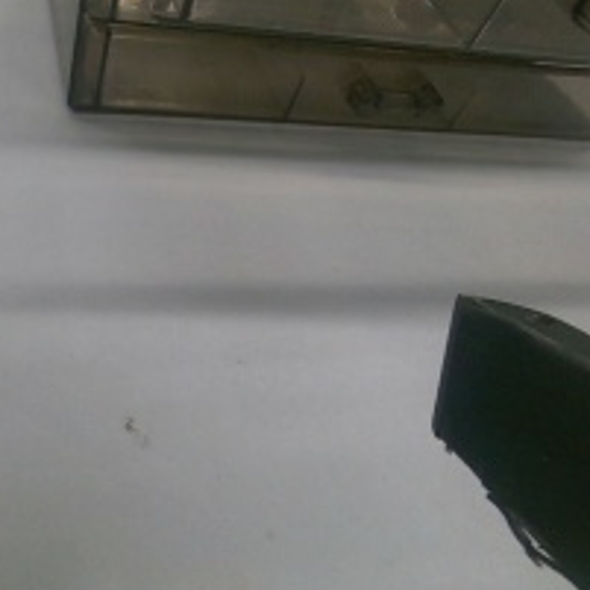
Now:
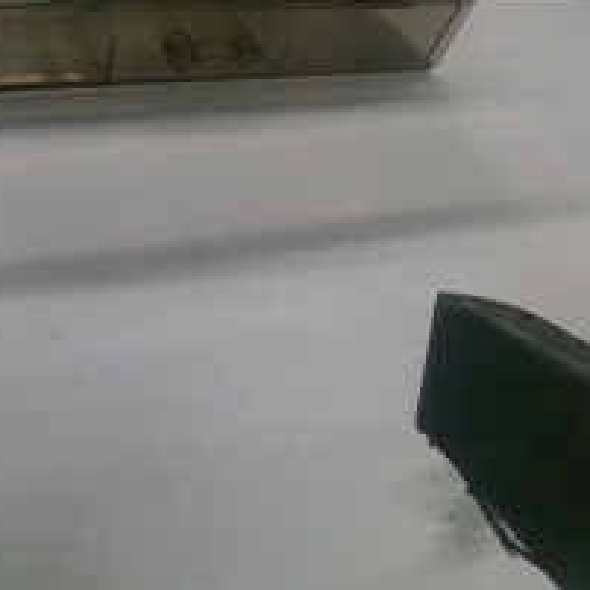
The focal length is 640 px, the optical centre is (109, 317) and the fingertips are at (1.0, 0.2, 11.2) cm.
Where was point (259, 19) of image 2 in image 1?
[441, 74]
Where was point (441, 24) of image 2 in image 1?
out of view
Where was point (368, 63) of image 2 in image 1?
[540, 128]
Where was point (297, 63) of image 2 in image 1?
[471, 120]
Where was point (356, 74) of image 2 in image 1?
[527, 138]
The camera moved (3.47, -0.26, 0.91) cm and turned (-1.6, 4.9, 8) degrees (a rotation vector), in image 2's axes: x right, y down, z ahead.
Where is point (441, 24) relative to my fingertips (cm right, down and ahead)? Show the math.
Match in image 1: out of view, so can't triangulate
Depth by eye ≈ 26.0 cm
Right of the camera ≈ 13.7 cm
Down from the camera ≈ -12.0 cm
Offset = (right, down, depth) - fingertips = (13.7, -12.0, 26.0) - (1.0, 0.2, 11.2) = (12.7, -12.2, 14.8) cm
Between the fingers? no
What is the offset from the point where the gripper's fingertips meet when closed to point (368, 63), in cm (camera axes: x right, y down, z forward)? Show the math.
Match in image 1: (540, 128)
Lens distortion: small
With the camera's turn undone = (540, 128) rotated by (1.6, -4.9, -8) degrees = (439, 66)
Disparity in x = 439 - 368 = 71 px
Pixels from centre = 439 - 109 = 330 px
Depth = (focal length × move right - pixels from centre × move ahead) / disparity = (640 × 3.47 - 330 × 0.91) / 71 = (2220.8 - 300.3) / 71 = 1920.5 / 71 = 27.0 cm
Right of the camera = (x - centre x) × depth / focal length = (368 - 109) × 27.0 / 640 = 10.9 cm
Down from the camera = (y - centre y) × depth / focal length = (63 - 317) × 27.0 / 640 = -10.7 cm
Offset = (right, down, depth) - fingertips = (10.9, -10.7, 27.0) - (1.0, 0.2, 11.2) = (9.9, -10.9, 15.8) cm
Between the fingers? no
